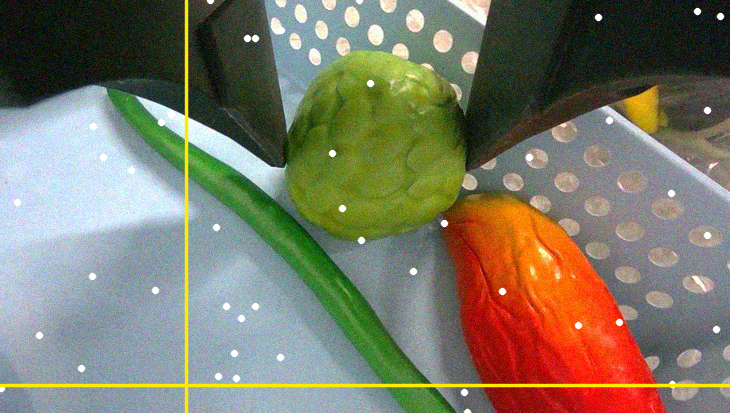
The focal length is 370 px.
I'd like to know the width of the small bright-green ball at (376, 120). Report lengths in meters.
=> 0.064 m.
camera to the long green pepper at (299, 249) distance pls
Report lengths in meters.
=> 0.144 m.
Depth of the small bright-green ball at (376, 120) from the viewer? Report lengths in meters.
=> 0.120 m.
